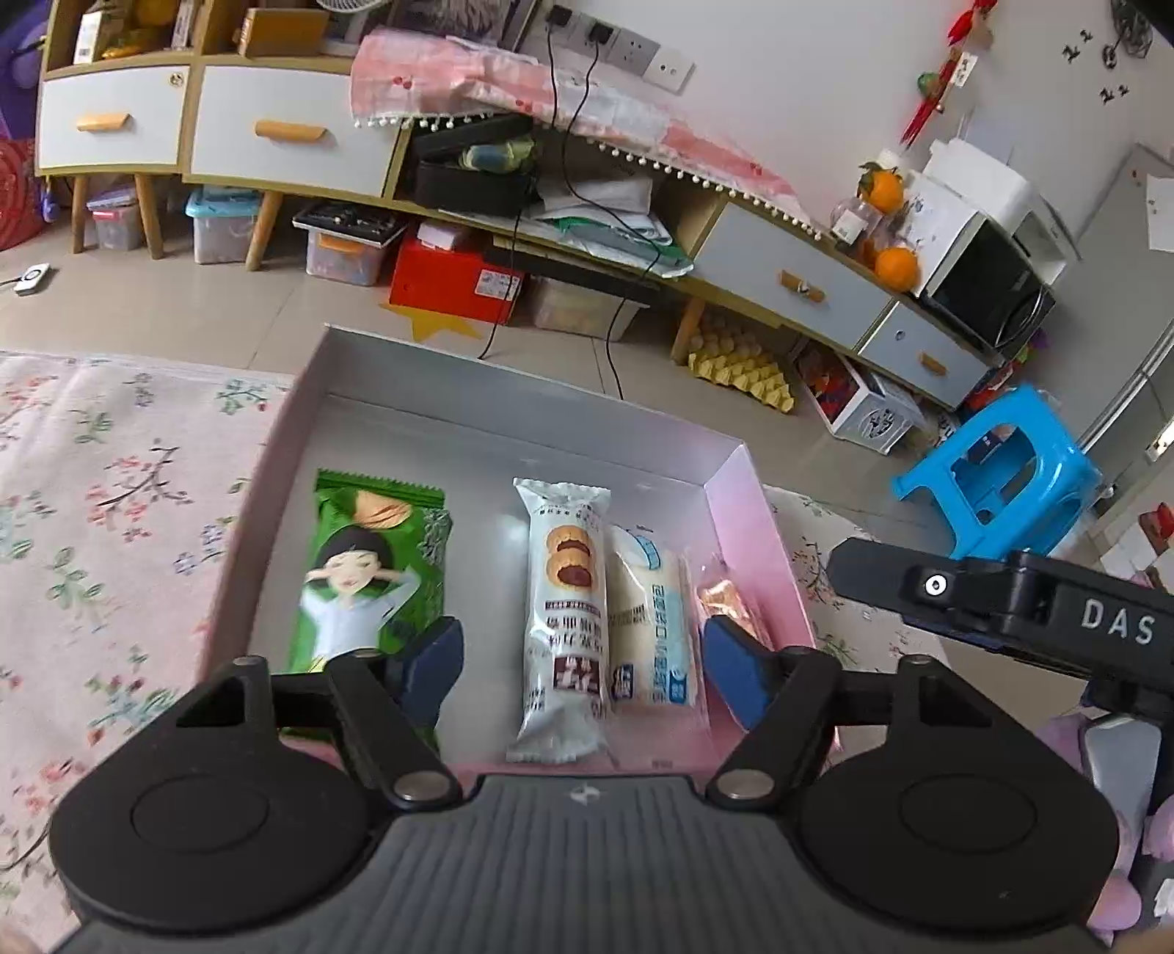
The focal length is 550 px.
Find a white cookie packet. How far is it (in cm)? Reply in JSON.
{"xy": [564, 707], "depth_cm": 18.6}
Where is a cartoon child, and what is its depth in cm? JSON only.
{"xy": [356, 558], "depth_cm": 17.1}
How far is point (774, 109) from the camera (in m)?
0.910
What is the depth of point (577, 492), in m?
0.274
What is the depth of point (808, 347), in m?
1.374
